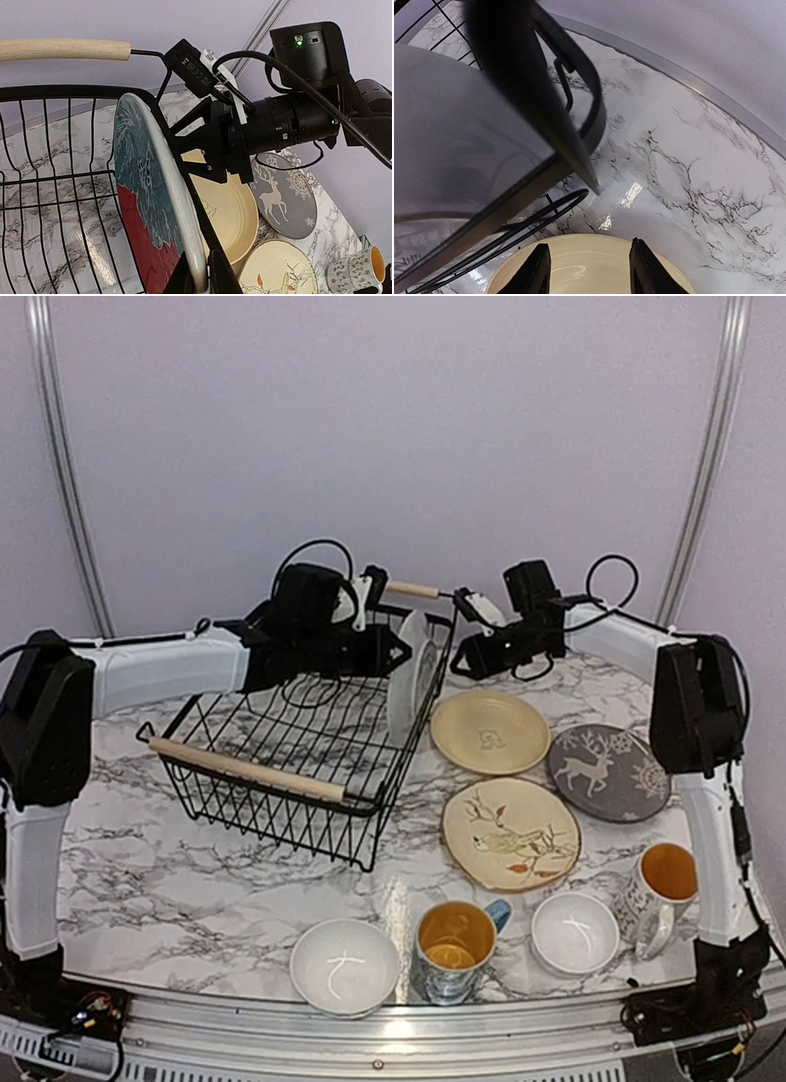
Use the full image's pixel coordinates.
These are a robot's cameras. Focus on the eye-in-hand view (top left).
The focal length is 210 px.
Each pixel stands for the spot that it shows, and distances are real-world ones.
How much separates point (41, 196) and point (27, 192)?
2.3 centimetres

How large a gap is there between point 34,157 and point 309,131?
37.3 centimetres

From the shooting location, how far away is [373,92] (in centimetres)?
15.3

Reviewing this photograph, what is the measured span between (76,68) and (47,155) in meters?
0.152

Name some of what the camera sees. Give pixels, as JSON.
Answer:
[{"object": "standing plate", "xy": [147, 202]}]

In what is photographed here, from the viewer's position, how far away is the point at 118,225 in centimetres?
25.9

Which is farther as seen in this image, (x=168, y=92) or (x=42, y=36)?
(x=168, y=92)

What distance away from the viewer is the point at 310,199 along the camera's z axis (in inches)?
17.81

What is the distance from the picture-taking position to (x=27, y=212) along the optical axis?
20.4 cm

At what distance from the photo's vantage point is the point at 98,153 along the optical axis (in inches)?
12.18

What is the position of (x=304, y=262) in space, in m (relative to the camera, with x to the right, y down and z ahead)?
(0.203, 0.216, 0.325)

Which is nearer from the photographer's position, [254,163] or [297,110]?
[297,110]

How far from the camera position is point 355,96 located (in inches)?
5.93

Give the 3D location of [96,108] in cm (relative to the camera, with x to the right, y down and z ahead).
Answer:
(-19.9, -8.3, 35.9)

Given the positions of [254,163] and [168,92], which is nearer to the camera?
[254,163]

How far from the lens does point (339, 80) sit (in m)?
0.156

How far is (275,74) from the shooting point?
58.1cm

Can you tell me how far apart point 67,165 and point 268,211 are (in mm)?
366
